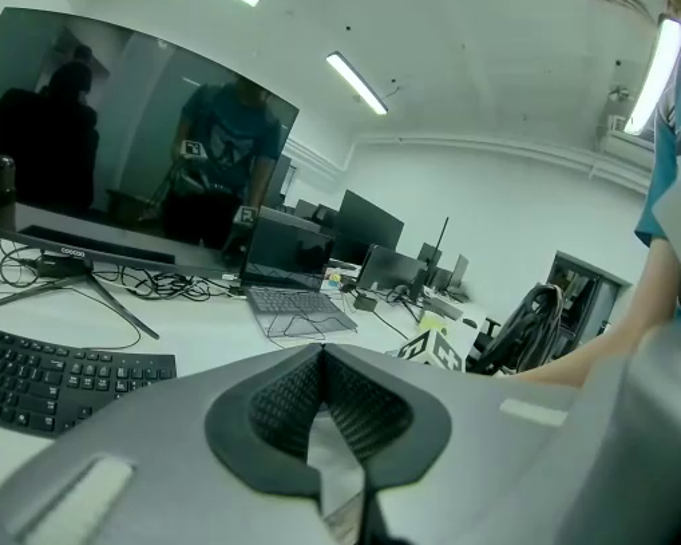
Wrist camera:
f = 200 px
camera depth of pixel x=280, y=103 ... 0.9 ft
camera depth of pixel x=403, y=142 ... 9.8 ft
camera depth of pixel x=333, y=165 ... 11.2 ft
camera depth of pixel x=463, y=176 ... 8.2 ft
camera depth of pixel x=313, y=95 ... 8.5 ft
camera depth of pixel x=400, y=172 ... 10.1 ft
